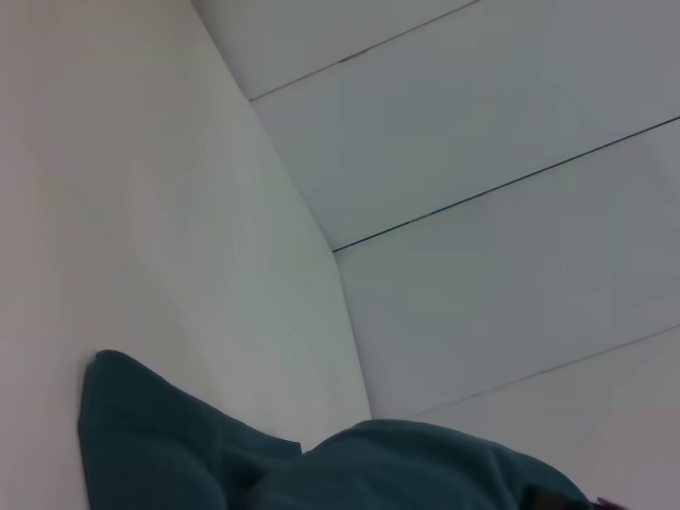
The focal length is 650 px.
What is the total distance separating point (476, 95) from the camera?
1.045 m

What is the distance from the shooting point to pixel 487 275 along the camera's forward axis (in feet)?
3.672

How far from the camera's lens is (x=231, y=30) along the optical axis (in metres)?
0.902

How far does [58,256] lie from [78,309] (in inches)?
1.15

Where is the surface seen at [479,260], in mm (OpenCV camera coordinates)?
(259, 2, 1143)

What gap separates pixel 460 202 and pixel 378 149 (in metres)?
0.218

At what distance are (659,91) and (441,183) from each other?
38.7 centimetres

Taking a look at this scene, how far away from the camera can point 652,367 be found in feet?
3.060

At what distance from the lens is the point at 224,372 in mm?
495

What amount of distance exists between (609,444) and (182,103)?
709 millimetres

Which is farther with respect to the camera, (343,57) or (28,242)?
(343,57)

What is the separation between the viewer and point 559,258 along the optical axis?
1089mm

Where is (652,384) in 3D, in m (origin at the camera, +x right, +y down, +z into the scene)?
(0.450, 0.175, 0.919)

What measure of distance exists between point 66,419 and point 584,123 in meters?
1.041

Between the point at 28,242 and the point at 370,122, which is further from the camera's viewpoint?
the point at 370,122

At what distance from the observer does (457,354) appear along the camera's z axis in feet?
3.455

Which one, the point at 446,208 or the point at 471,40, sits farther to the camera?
the point at 446,208

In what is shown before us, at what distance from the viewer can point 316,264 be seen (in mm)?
1049

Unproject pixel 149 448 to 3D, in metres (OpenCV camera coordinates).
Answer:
(-0.088, 0.091, 0.314)

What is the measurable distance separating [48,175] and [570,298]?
87.6 cm

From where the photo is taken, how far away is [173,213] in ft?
1.703

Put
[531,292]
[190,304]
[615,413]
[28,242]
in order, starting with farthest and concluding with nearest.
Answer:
1. [531,292]
2. [615,413]
3. [190,304]
4. [28,242]

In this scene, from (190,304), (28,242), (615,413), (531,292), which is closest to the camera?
(28,242)
